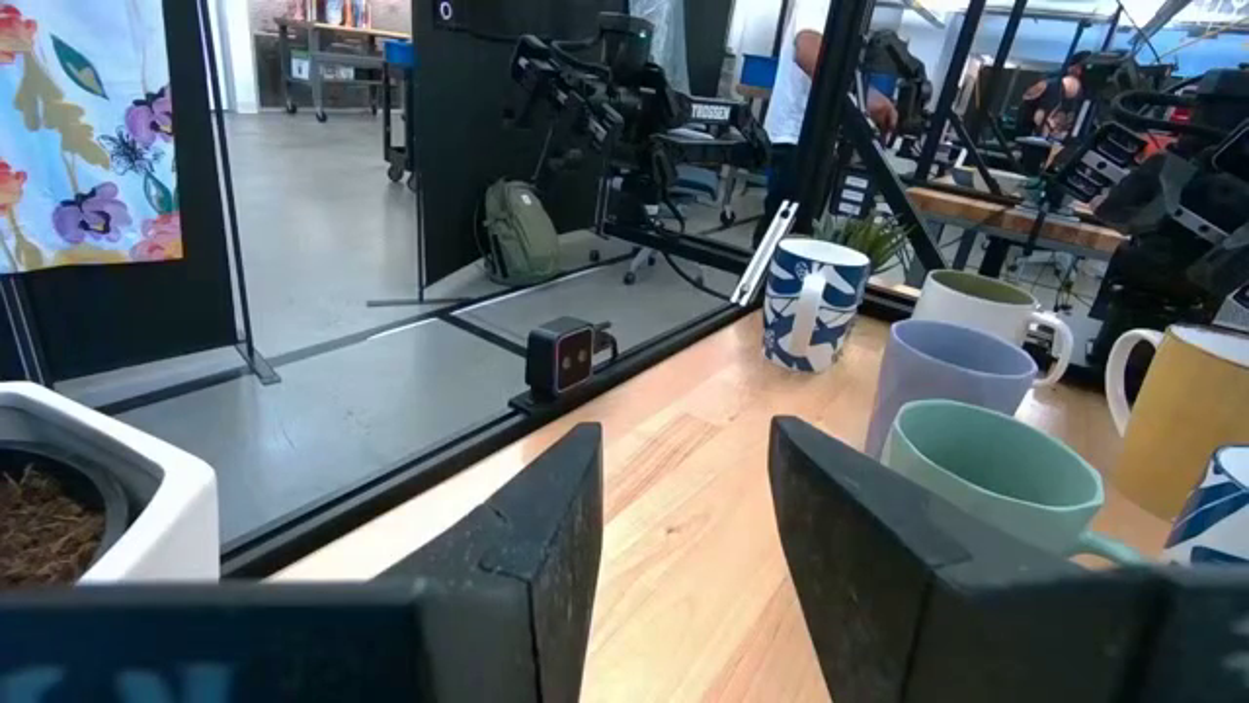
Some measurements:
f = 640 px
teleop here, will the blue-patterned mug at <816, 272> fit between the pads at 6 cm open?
no
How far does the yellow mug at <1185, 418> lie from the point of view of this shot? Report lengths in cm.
43.2
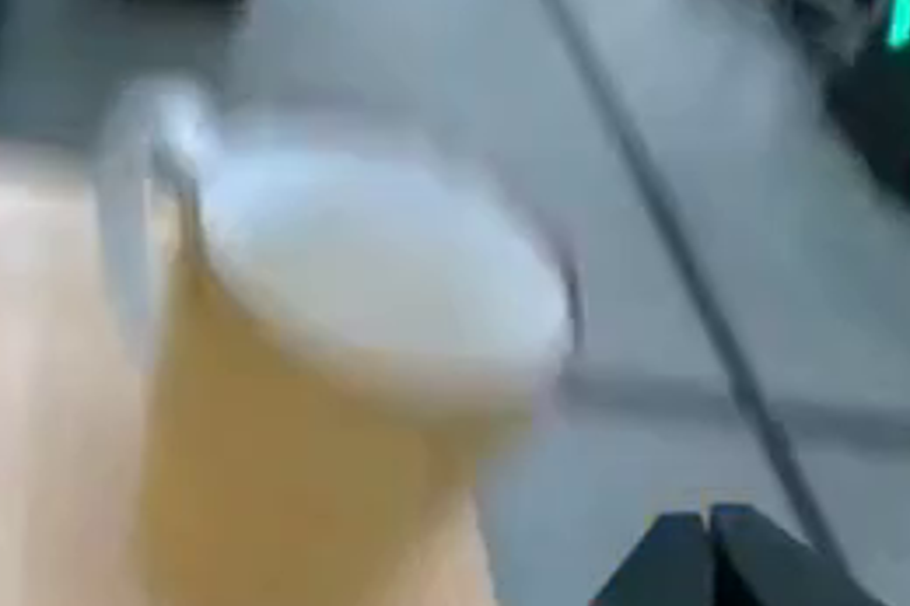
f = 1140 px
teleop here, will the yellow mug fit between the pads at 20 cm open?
yes
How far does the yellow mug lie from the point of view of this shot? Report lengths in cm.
23.9
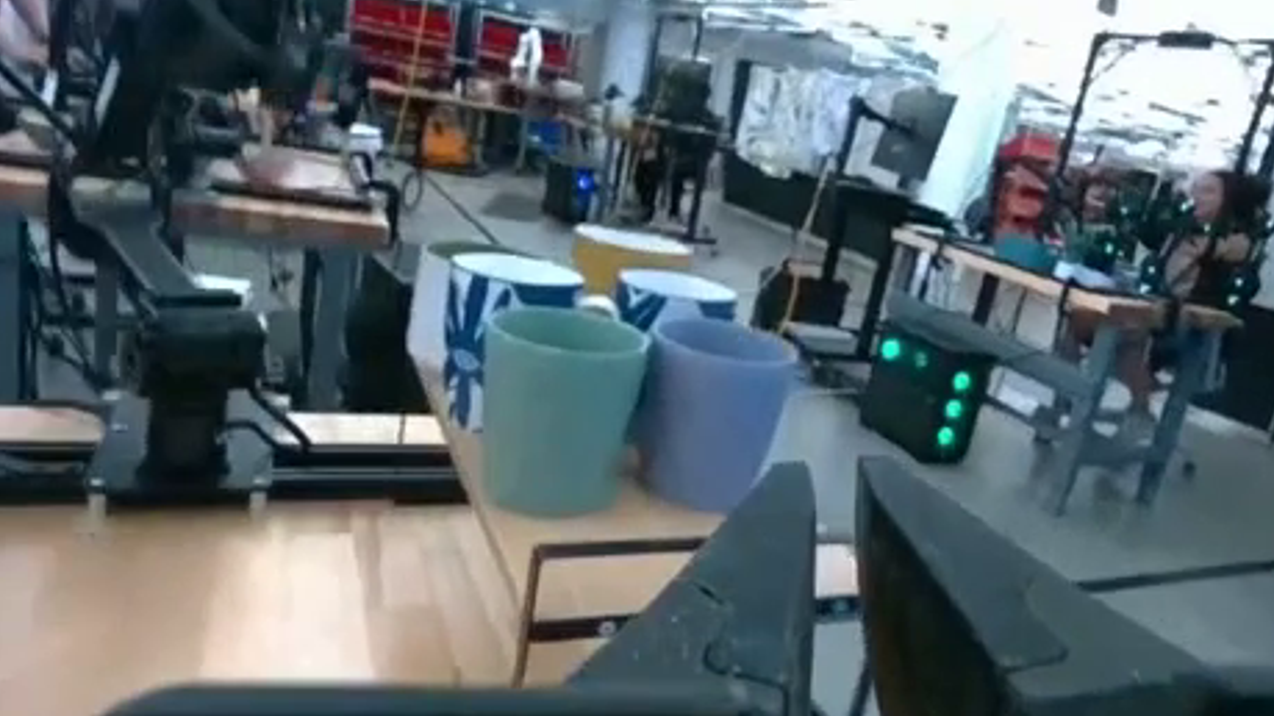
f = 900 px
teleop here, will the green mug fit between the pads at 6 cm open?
no
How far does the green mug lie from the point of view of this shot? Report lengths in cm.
46.9
